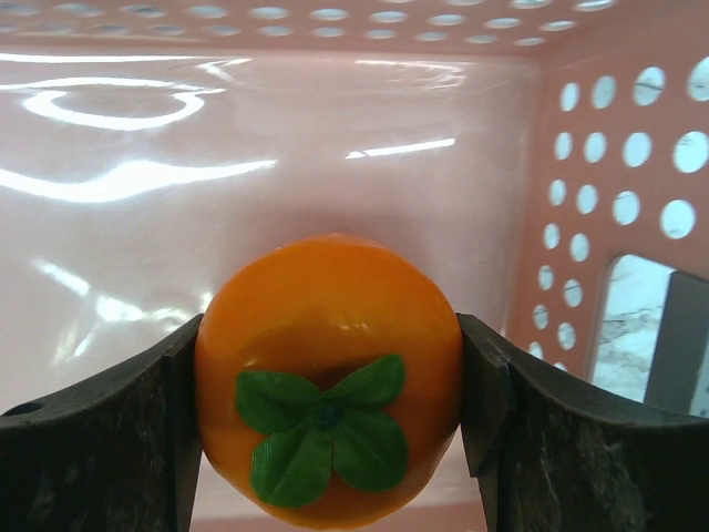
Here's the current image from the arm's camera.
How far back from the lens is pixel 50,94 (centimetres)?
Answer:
I'd say 14.1 cm.
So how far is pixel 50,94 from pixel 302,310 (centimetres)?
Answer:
Looks like 11.8 cm.
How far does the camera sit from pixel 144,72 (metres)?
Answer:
I'd say 0.142 m.
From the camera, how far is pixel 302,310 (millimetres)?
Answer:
Its depth is about 100 mm.
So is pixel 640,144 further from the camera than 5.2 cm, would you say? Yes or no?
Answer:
yes
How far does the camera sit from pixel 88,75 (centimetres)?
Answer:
14.1 cm from the camera.
